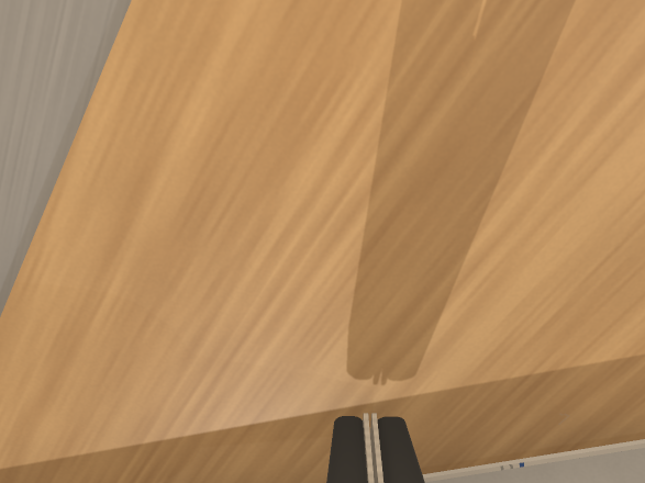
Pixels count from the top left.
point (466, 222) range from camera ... 10.0 cm
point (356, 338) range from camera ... 11.3 cm
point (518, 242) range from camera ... 10.1 cm
